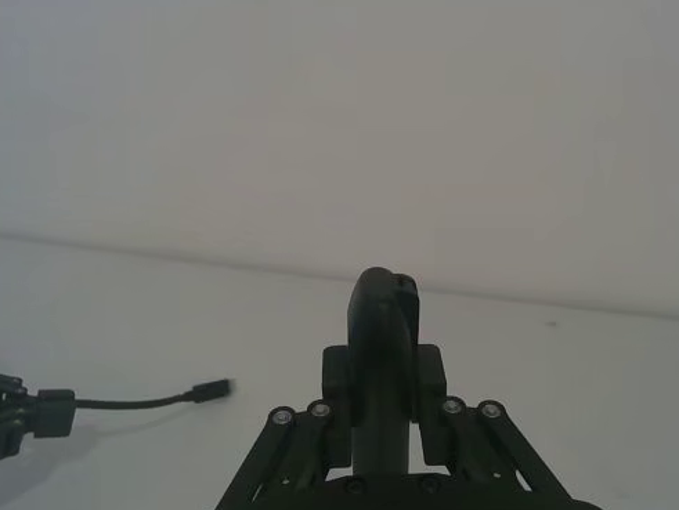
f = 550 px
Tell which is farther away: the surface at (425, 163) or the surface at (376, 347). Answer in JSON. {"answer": "surface at (425, 163)"}
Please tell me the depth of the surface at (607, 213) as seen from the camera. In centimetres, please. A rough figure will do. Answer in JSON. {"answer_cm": 50}
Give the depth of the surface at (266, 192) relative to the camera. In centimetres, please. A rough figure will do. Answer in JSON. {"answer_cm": 57}
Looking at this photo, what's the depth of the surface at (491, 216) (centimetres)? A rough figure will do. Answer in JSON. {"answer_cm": 53}
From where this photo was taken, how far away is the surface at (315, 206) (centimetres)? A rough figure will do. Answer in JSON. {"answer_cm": 56}
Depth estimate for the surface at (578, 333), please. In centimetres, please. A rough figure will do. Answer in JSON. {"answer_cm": 50}
